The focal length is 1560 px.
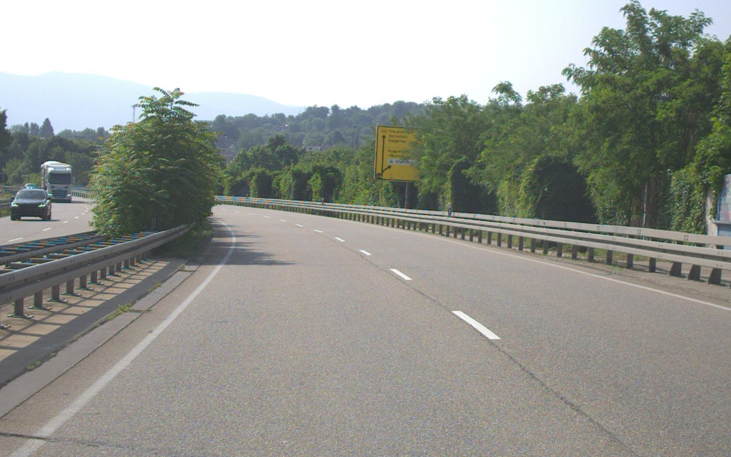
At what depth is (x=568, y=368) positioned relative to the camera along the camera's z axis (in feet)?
44.8

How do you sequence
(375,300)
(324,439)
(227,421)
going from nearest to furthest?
(324,439), (227,421), (375,300)

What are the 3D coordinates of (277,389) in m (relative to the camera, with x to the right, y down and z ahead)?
(-0.69, 1.26, 12.24)

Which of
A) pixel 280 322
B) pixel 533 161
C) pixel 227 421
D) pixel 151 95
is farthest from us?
pixel 533 161

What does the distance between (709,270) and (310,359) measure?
14540 mm

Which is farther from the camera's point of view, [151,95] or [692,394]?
[151,95]

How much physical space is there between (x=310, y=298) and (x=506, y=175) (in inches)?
1901

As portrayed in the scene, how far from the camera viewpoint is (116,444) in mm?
9654

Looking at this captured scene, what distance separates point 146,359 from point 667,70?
32679mm

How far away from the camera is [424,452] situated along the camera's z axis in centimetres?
931

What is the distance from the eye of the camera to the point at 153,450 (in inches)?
368

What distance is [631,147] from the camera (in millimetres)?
45780

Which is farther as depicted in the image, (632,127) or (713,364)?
(632,127)

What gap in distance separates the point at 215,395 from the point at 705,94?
3284 centimetres

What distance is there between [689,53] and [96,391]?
110ft

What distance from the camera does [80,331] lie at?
16.4m

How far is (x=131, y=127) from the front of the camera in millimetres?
37799

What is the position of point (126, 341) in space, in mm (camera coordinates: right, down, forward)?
(-2448, 1155, 15988)

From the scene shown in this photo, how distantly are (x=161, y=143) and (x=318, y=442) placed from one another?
92.8 ft

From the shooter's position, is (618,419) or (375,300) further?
(375,300)

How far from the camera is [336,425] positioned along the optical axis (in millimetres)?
10268

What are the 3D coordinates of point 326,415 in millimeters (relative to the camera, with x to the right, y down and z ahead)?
(-267, 1289, 10807)

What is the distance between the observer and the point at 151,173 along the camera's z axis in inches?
1408
